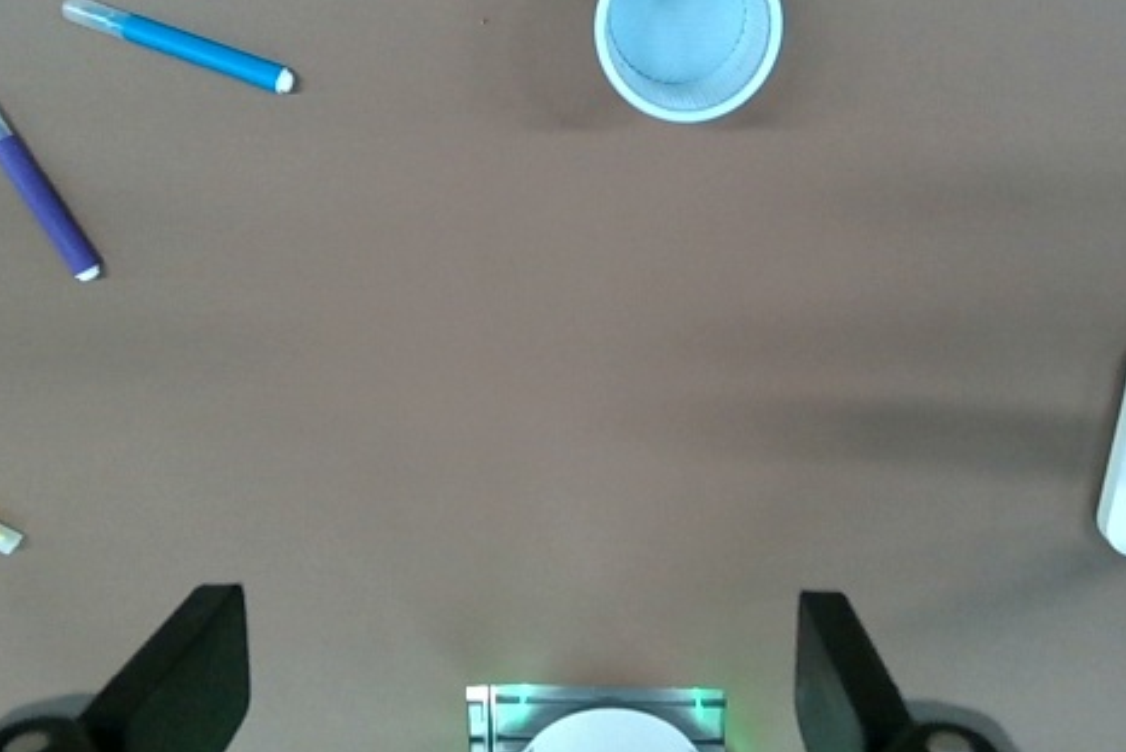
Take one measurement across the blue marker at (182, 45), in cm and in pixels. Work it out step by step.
True size: about 14.1 cm
Endpoints: (63, 4), (294, 84)
Size in the image = sqrt((294 - 63)^2 + (84 - 4)^2) = 244 px
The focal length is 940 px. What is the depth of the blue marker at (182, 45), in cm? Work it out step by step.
Distance = focal length * true size / size in the image = 940 * 14.1 / 244 = 54.3 cm
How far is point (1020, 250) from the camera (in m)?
0.584
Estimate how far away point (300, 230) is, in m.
0.587
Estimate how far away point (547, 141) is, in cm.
56.5
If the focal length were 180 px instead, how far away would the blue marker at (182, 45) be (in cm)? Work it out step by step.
Distance = focal length * true size / size in the image = 180 * 14.1 / 244 = 10.4 cm
